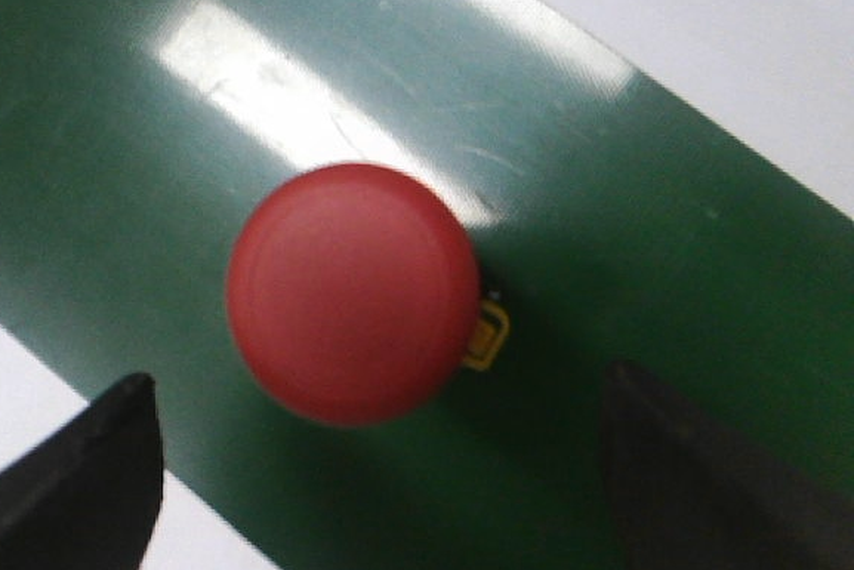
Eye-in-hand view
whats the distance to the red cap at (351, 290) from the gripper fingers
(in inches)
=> 0.9in
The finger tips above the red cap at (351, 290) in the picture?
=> no
